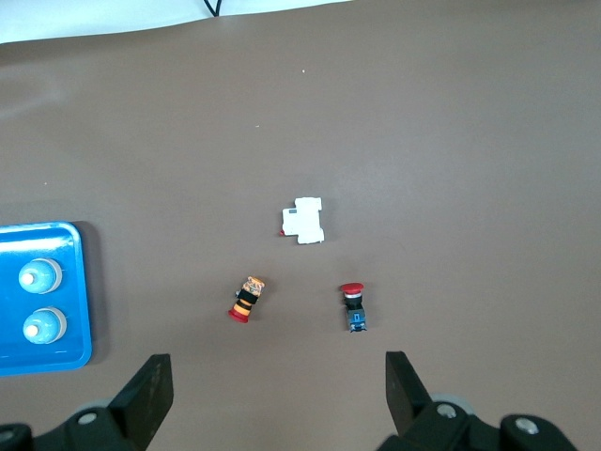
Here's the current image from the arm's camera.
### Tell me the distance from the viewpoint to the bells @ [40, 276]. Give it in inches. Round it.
about 25 inches

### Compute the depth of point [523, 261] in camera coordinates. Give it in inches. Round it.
about 25 inches

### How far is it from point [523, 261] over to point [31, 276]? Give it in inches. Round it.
about 34 inches

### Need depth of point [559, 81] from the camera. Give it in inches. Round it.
about 25 inches

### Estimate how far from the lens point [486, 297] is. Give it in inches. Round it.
about 25 inches

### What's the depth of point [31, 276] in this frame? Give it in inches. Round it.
about 24 inches

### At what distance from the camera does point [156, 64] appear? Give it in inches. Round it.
about 26 inches

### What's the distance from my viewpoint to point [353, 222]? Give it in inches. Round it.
about 26 inches

